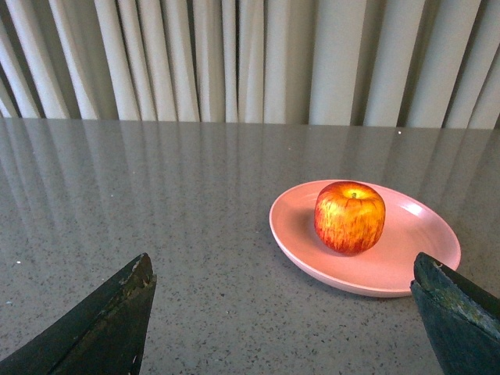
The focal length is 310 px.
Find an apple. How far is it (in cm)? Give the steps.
Location: (349, 216)
Edges: (350, 181), (350, 254)
Size in the image = 254 - 181 = 73 px
True size: about 7.5 cm
Depth = focal length * true size / size in the image = 310 * 7.5 / 73 = 31.8 cm
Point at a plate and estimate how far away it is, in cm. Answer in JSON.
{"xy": [406, 262], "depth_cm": 32.0}
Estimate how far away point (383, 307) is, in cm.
27.5
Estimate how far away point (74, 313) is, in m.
0.071
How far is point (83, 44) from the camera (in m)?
0.677
